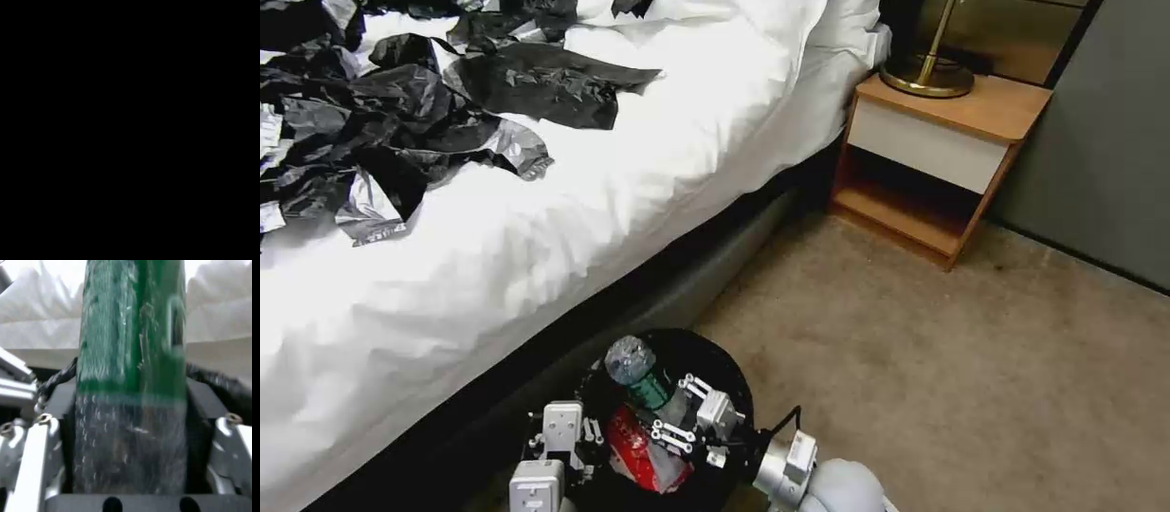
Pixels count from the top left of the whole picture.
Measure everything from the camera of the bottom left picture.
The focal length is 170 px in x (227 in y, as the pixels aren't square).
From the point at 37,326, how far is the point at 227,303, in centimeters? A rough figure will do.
about 28 cm
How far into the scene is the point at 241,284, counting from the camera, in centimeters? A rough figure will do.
about 20 cm
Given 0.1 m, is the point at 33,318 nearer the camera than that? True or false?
false
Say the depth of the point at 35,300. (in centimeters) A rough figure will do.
about 26 cm
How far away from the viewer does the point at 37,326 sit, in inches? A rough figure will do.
about 11 in
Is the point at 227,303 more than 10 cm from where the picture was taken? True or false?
true
